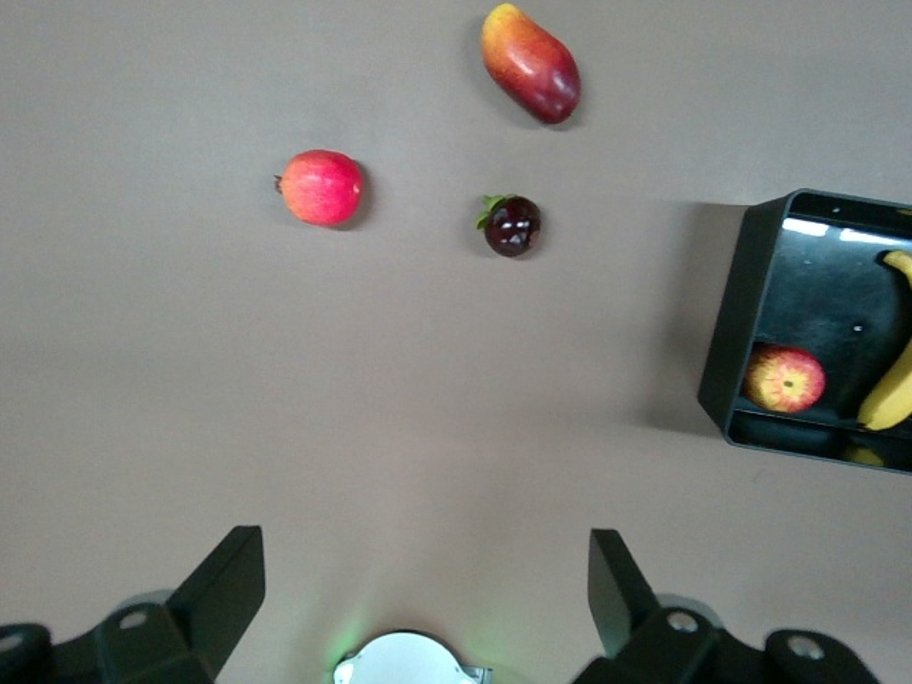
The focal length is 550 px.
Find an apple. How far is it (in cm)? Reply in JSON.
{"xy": [784, 379], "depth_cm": 54.5}
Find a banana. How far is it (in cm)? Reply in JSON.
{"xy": [891, 385], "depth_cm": 57.6}
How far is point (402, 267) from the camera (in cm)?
61.2
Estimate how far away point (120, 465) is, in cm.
68.4
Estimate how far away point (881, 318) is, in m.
0.59
